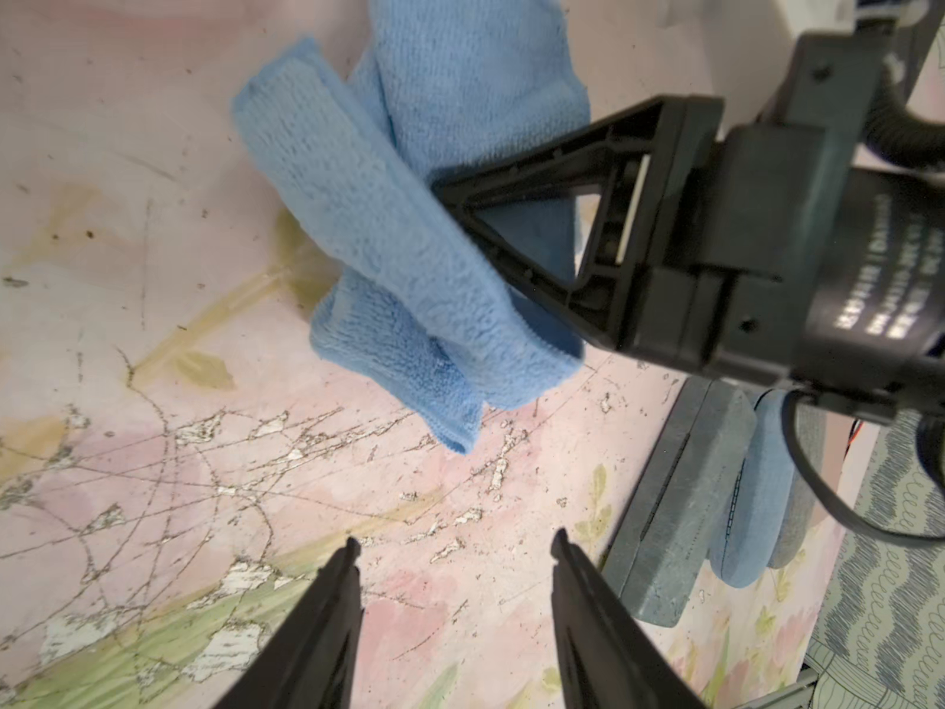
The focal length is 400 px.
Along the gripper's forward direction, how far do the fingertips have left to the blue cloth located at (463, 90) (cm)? Projected onto the approach axis, the distance from the fingertips to the blue cloth located at (463, 90) comes to 9.3 cm.
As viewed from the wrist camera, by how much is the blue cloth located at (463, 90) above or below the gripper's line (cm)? Measured in the wrist cam image, the blue cloth located at (463, 90)'s vertical distance from the end effector's aim line is 10.0 cm up.
